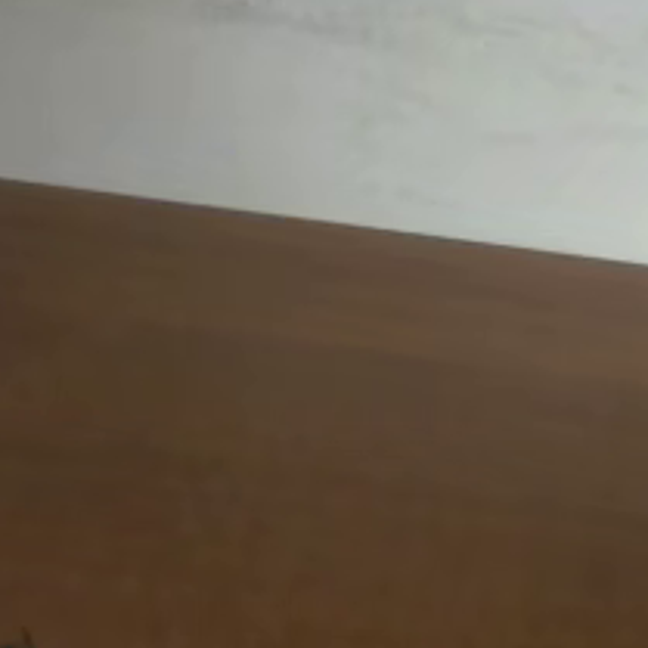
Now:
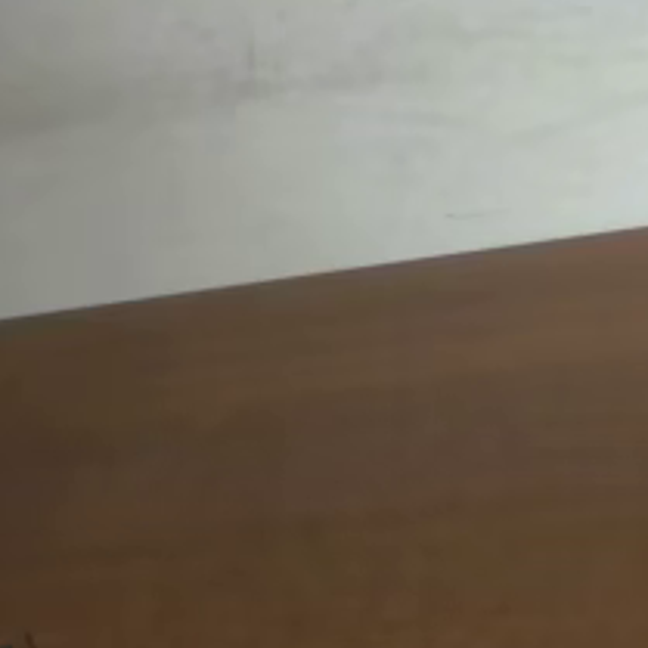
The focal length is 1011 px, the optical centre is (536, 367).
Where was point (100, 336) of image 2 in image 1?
[9, 212]
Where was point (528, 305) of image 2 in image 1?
[457, 301]
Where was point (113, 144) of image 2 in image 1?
[77, 22]
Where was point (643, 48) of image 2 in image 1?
[631, 86]
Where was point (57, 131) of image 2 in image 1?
out of view
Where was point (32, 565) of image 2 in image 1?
out of view
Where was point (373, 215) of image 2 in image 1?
[324, 170]
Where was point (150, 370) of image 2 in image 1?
[55, 262]
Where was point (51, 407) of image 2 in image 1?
out of view
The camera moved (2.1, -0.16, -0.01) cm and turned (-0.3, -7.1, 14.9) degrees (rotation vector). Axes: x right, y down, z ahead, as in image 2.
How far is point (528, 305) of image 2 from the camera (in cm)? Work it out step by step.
Same point in image 1: (457, 301)
Lens distortion: small
With the camera's turn undone = (457, 301) rotated by (0.3, 7.1, -14.9) degrees = (566, 302)
Disparity in x = 566 − 528 = 38 px
Pixels from centre = 566 − 536 = 30 px
Depth = (focal length × move right − pixels from centre × move ahead) ÷ disparity = (1011 × 2.1 − 30 × (-0.01)) ÷ 38 = (2123.1 − (-0.3)) ÷ 38 = 2123.4 ÷ 38 = 55.9 cm
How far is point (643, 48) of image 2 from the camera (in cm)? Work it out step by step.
Same point in image 1: (631, 86)
Lens distortion: small
With the camera's turn undone = (631, 86) rotated by (0.3, 7.1, -14.9) degrees = (680, 44)
Disparity in x = 680 − 643 = 37 px
Pixels from centre = 680 − 536 = 144 px
Depth = (focal length × move right − pixels from centre × move ahead) ÷ disparity = (1011 × 2.1 − 144 × (-0.01)) ÷ 37 = (2123.1 − (-1.44)) ÷ 37 = 2124.54 ÷ 37 = 57.4 cm
